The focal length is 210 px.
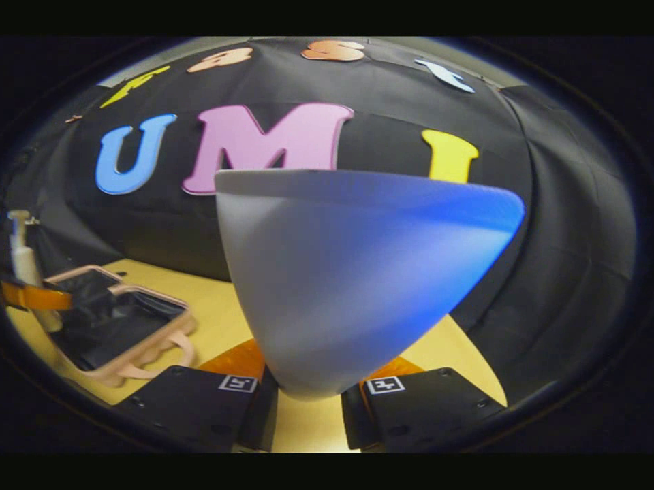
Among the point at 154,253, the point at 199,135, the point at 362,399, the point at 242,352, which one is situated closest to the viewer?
the point at 362,399

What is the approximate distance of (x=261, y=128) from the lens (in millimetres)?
364

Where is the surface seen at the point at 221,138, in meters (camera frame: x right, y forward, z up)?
(-0.235, 0.364, 0.292)

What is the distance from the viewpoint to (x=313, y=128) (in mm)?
372

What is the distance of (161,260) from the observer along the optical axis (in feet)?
1.600

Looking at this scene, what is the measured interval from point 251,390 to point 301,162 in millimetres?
435

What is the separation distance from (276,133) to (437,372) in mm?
487

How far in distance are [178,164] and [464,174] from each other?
2.415 feet

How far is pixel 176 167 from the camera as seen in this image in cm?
37.9

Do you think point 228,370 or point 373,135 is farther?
point 373,135

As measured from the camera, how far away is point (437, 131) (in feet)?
1.198

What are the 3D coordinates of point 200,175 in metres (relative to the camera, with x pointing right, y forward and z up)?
(-0.295, 0.396, 0.198)

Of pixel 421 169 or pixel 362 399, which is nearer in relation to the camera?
pixel 362 399

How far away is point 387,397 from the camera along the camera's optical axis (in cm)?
5.4

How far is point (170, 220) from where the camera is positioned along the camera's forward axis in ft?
1.430

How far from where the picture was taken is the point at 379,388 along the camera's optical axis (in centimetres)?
6.1

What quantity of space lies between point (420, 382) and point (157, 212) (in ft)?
2.173
